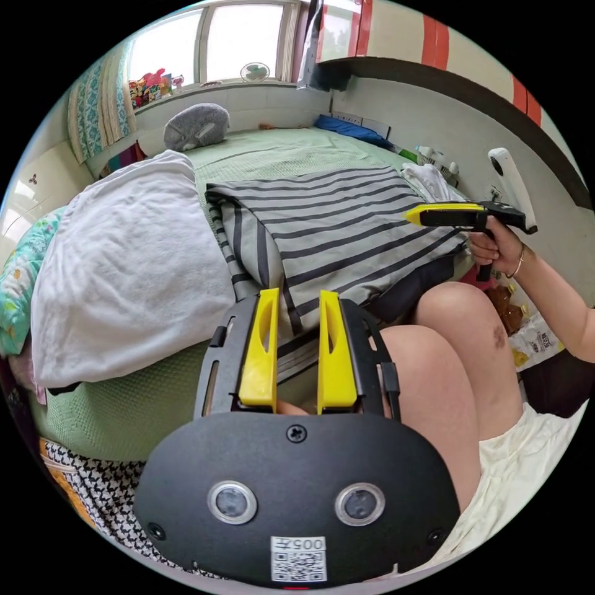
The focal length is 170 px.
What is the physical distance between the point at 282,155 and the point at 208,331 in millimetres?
595

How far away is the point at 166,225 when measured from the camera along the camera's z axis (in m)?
0.160

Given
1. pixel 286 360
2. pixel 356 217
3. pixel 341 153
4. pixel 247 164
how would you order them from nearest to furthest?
pixel 286 360 → pixel 356 217 → pixel 247 164 → pixel 341 153

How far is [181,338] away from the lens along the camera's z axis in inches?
5.55

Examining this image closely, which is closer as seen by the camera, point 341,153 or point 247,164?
point 247,164

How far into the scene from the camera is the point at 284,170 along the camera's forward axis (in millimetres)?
390

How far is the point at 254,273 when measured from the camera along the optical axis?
0.193m

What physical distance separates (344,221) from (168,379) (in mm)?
333

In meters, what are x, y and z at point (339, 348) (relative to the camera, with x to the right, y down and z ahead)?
(0.020, 0.023, 0.082)

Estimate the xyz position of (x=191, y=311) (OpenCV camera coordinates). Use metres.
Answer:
(-0.106, 0.010, 0.151)

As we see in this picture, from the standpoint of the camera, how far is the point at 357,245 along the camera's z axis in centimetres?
24.4

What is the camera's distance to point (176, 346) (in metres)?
0.138

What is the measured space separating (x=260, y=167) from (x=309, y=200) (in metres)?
0.244

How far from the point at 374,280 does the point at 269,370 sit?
19.7 centimetres

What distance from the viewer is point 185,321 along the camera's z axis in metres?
0.146

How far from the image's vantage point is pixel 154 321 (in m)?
0.129

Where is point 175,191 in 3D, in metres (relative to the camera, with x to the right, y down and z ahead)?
(-0.183, -0.161, 0.186)

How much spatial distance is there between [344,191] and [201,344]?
1.237ft

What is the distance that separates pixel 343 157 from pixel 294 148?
0.654 feet

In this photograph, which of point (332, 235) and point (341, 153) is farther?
point (341, 153)

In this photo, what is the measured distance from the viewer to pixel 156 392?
138 millimetres

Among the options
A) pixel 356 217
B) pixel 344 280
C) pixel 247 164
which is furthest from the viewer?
pixel 247 164

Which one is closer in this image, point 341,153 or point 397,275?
point 397,275
